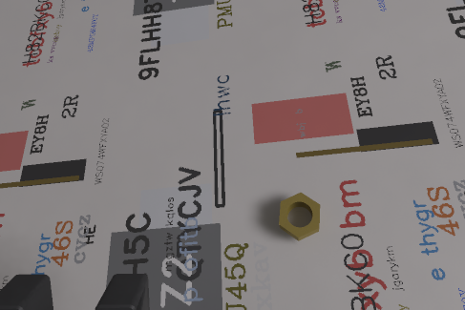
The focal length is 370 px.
<question>Is the pointing axis of your fingers within 3.6 cm of the nut?</question>
<answer>no</answer>
<question>Is the gripper going to be short of the nut even after moving 5 cm in the direction it points?</question>
<answer>yes</answer>
<question>How far away is pixel (317, 48) from the hand's fingertips? Answer in cm.</question>
<answer>I estimate 18.4 cm.</answer>
<question>How far away along the pointing direction is pixel (323, 130) from the gripper fingertips? Answer in cm.</question>
<answer>Roughly 10.5 cm.</answer>
<question>In the wrist image, what vertical offset does pixel (323, 130) have from the end effector's pointing axis? Answer in cm.</question>
<answer>Offset is 2.9 cm up.</answer>
<question>How far does the arm still need to advance before the fingertips are even with pixel (385, 285)? Answer in cm.</question>
<answer>5.3 cm along the approach axis.</answer>
<question>Should the TCP slide left or right to align with pixel (323, 130)?</question>
<answer>Right, as far as I can tell.</answer>
<question>The gripper needs to line up with pixel (385, 285); what side-to-side move does that take? Answer in cm.</question>
<answer>Best guess: 11.3 cm to the right.</answer>
